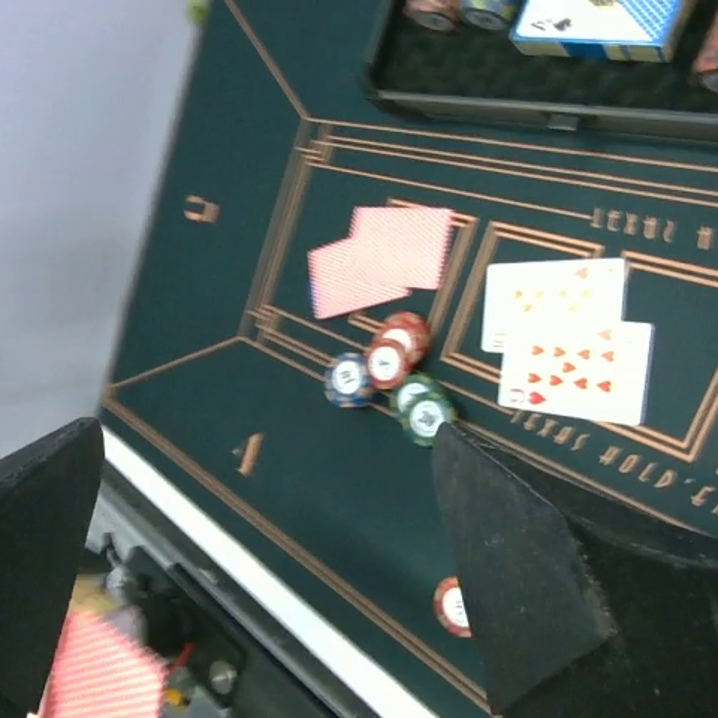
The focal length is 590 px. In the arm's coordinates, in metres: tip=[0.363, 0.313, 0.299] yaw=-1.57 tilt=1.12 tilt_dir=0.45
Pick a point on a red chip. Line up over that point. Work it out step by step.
Red chip: pixel (448, 602)
Where the gripper would land: (588, 415)
Error right in the picture ≈ -0.095 m
Error up in the picture ≈ -0.136 m
Picture right, in the arm's axes = (cos(yaw), sin(yaw)) = (cos(-1.57), sin(-1.57)) = (0.001, -1.000)
Picture up, in the arm's axes = (-sin(yaw), cos(yaw)) = (1.000, 0.001)
Move = error right × picture right + error up × picture up = -0.095 × (0.001, -1.000) + (-0.136) × (1.000, 0.001) = (-0.136, 0.095) m
New position = tip + move = (0.363, 0.313) + (-0.136, 0.095) = (0.227, 0.408) m
Distance to move = √((-0.136)² + 0.095²) = 0.166 m
Lined up already (within 0.02 m)? 0.166 ≥ 0.02, so no
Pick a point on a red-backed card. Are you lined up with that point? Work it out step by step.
Red-backed card: pixel (340, 287)
Where the gripper would land: (588, 415)
Error right in the picture ≈ -0.195 m
Error up in the picture ≈ 0.106 m
Picture right, in the arm's axes = (cos(yaw), sin(yaw)) = (cos(-1.57), sin(-1.57)) = (0.001, -1.000)
Picture up, in the arm's axes = (-sin(yaw), cos(yaw)) = (1.000, 0.001)
Move = error right × picture right + error up × picture up = -0.195 × (0.001, -1.000) + 0.106 × (1.000, 0.001) = (0.106, 0.195) m
New position = tip + move = (0.363, 0.313) + (0.106, 0.195) = (0.469, 0.508) m
Distance to move = √(0.106² + 0.195²) = 0.222 m
Lined up (within 0.02 m)? 0.222 ≥ 0.02, so no
